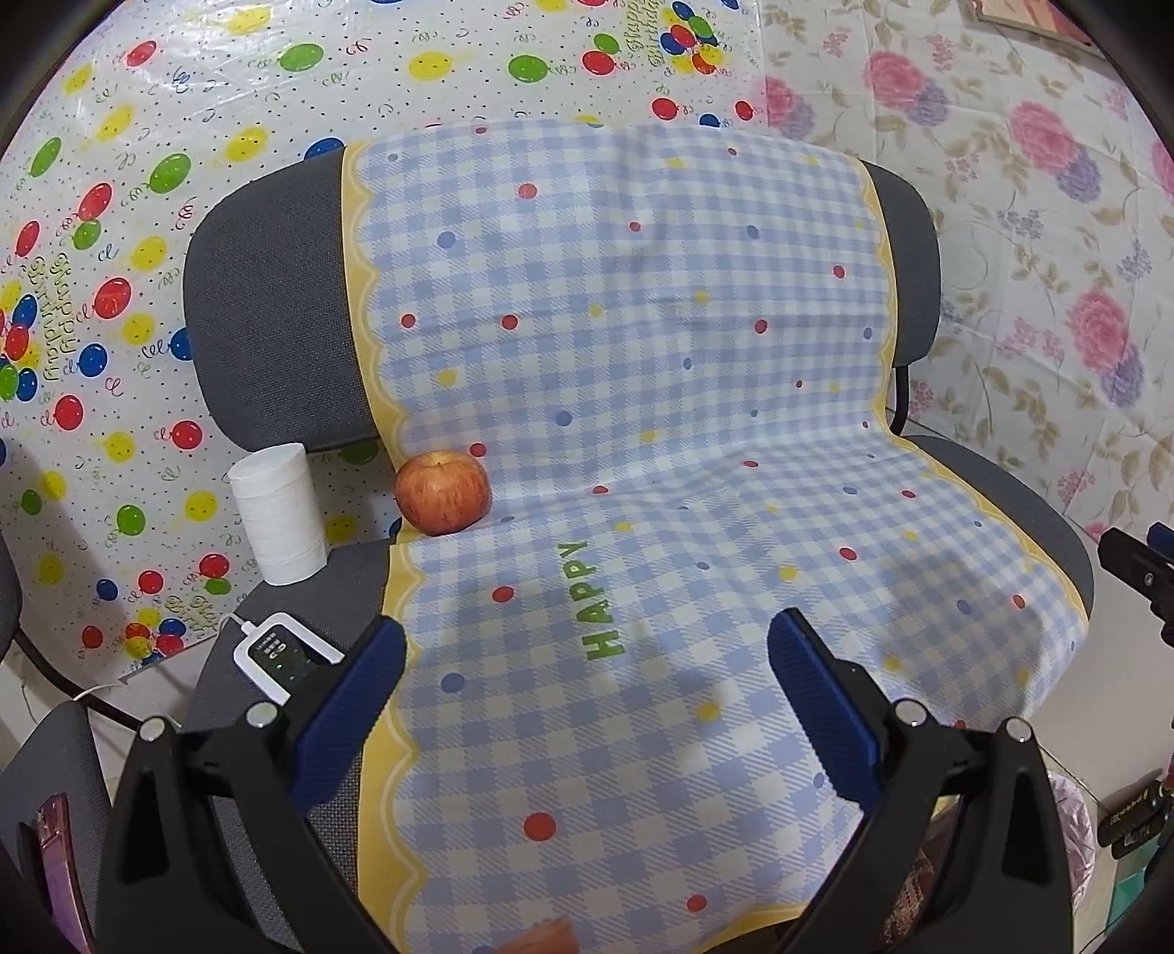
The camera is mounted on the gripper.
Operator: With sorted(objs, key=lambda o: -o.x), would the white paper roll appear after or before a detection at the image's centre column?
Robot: After
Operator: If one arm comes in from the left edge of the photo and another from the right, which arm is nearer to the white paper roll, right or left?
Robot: Left
